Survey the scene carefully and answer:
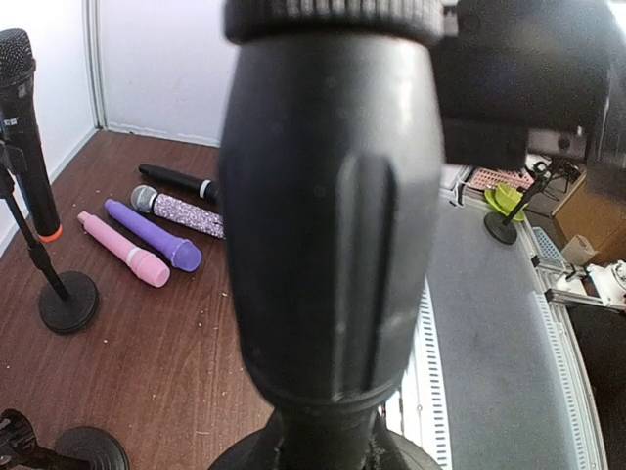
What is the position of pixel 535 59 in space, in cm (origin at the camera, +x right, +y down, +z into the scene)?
(7.4, -6.4, 8.5)

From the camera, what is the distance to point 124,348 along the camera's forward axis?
0.41 meters

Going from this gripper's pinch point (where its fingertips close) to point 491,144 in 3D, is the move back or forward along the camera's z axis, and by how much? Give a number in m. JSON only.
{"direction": "forward", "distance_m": 0.019}

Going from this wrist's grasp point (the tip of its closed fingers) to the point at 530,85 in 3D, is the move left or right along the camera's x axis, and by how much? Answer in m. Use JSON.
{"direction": "right", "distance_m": 0.073}

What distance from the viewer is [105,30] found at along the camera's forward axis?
1.820ft

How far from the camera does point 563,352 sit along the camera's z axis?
60.4 centimetres

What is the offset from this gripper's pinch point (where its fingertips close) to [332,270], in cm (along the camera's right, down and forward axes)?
(0.0, -5.0, -5.3)

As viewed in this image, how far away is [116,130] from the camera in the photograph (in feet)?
2.42

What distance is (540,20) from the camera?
75 mm

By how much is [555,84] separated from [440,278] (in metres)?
0.60

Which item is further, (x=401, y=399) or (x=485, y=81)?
(x=401, y=399)

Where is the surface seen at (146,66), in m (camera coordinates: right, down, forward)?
(-0.423, -0.430, 0.636)

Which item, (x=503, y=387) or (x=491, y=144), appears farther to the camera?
(x=503, y=387)

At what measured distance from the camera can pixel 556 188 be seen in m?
2.73

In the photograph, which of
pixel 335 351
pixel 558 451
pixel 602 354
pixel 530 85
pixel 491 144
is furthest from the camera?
pixel 602 354

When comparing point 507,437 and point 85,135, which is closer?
point 507,437

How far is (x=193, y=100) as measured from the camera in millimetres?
710

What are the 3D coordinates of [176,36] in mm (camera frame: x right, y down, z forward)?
(-326, -466, 588)

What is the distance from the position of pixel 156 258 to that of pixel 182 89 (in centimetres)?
45.7

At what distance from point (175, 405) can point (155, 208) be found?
1.131 feet

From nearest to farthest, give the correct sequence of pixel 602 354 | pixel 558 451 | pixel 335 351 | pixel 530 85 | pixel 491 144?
pixel 335 351, pixel 530 85, pixel 491 144, pixel 558 451, pixel 602 354

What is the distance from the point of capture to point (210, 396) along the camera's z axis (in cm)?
40.3

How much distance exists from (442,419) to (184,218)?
55.5 centimetres

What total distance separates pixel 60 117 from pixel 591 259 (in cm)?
318.2

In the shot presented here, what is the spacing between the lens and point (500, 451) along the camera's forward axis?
16.93 inches

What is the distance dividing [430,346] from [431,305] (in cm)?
8.7

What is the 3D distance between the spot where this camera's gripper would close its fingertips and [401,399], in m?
0.44
